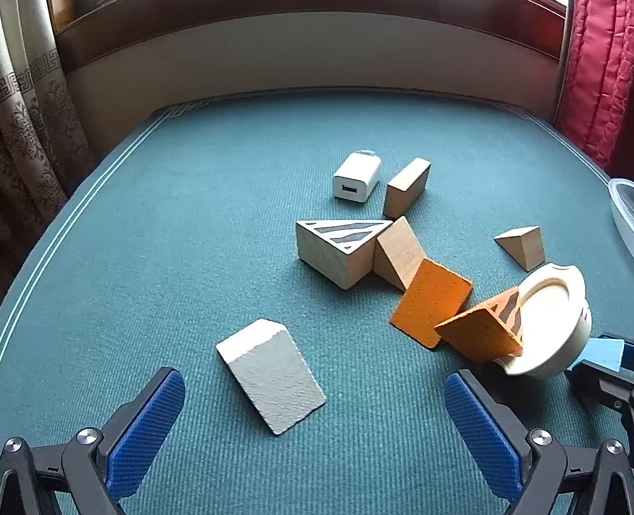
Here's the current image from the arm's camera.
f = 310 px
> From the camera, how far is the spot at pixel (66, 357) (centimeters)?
14.5cm
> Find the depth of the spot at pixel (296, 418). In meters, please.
0.126m
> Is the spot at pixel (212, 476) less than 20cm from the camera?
yes
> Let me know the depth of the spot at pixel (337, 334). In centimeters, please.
15.9cm
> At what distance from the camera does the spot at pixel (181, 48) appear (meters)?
0.433m
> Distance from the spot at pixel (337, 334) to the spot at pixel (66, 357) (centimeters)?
17.8cm
